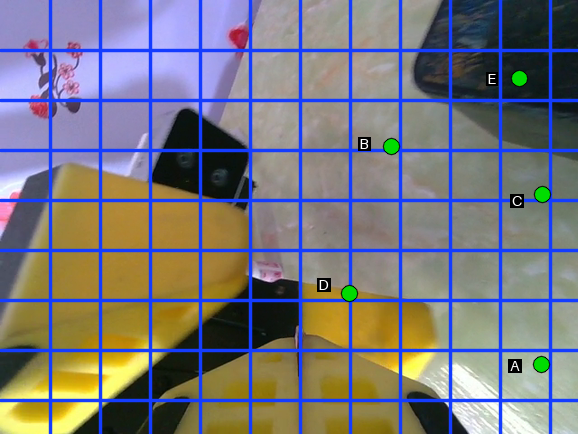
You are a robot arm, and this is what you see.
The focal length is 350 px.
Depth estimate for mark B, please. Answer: approx. 28.0 cm
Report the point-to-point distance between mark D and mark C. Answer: approx. 13.4 cm
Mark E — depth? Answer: approx. 13.0 cm
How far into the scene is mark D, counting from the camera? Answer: approx. 14.0 cm
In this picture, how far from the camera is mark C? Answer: approx. 19.2 cm
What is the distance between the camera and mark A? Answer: approx. 18.0 cm
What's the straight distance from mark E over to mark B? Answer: approx. 15.0 cm
